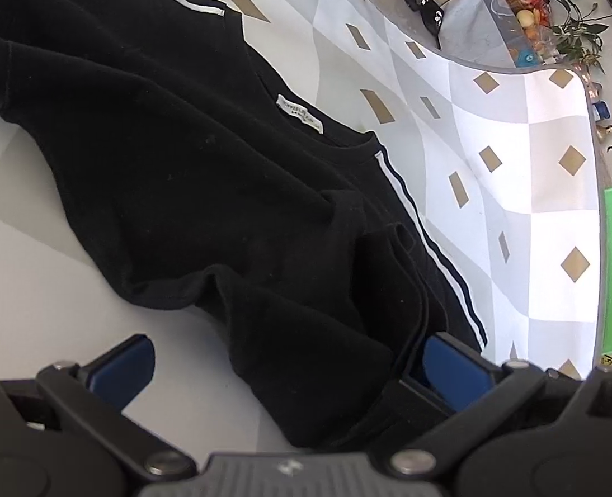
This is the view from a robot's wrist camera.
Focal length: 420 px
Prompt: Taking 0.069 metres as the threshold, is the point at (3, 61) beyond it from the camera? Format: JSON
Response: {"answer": true}

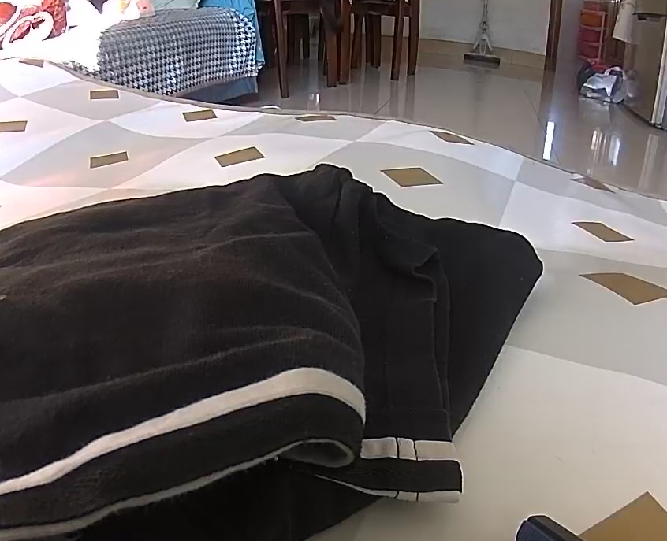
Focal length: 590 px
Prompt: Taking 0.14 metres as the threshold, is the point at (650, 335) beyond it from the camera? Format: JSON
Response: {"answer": true}

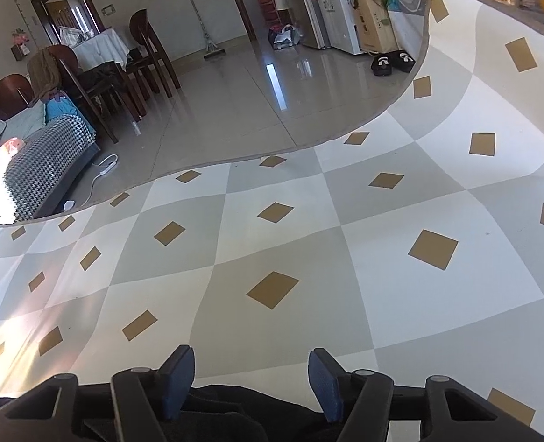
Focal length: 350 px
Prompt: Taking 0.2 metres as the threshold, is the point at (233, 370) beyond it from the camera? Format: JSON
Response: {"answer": true}

